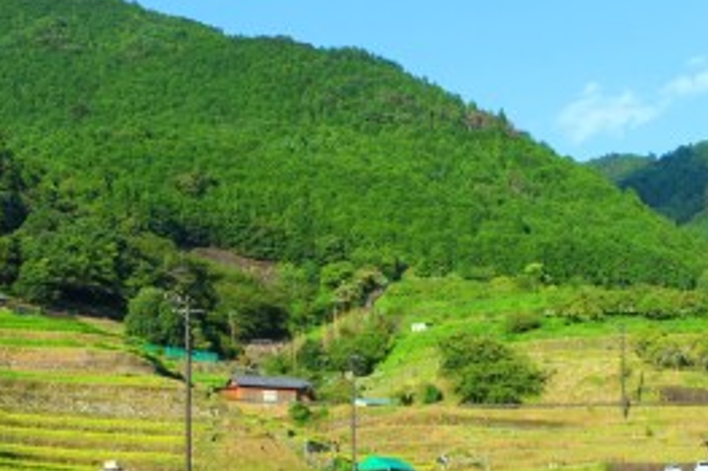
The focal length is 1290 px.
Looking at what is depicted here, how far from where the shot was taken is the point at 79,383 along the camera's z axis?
75.9 m

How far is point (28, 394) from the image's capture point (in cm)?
7354

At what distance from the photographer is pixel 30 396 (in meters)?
73.4

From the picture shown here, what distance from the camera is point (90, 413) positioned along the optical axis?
73.5 meters

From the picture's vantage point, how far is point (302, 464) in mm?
71730

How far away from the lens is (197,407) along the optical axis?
77.7 metres
